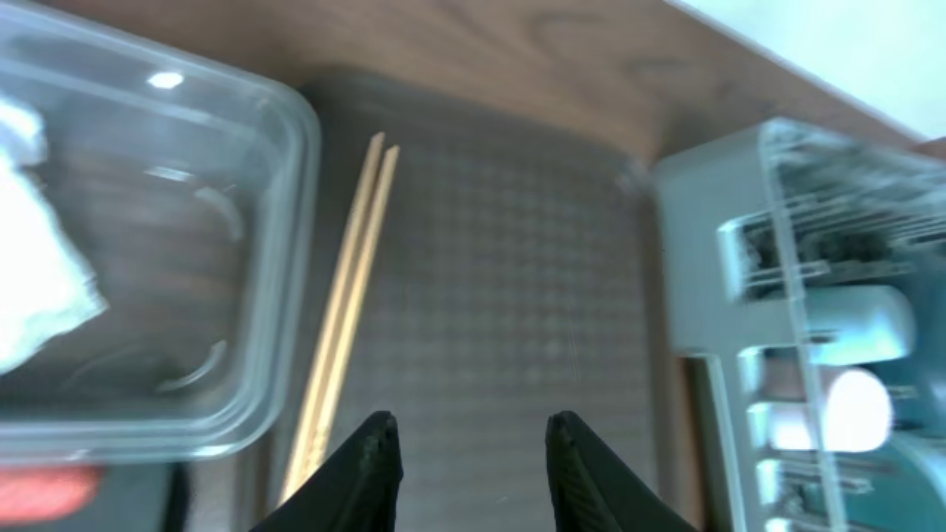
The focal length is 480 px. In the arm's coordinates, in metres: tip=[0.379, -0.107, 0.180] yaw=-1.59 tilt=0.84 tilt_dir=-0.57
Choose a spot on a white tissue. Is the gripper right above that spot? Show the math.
White tissue: pixel (37, 266)
Where the gripper would land: (297, 398)
Offset right in the picture ≈ -0.110 m
Offset up in the picture ≈ 0.054 m
Picture right, in the arm's axes = (cos(yaw), sin(yaw)) = (cos(-1.59), sin(-1.59)) = (-0.019, -1.000)
Picture up, in the arm's axes = (-sin(yaw), cos(yaw)) = (1.000, -0.019)
Move = offset right × picture right + offset up × picture up = -0.110 × (-0.019, -1.000) + 0.054 × (1.000, -0.019) = (0.056, 0.109) m
Target = tip + move = (0.379, -0.107) + (0.056, 0.109) = (0.435, 0.002) m
Length of the move = √(0.056² + 0.109²) = 0.123 m
Lined up (within 0.02 m)? 0.123 ≥ 0.02, so no
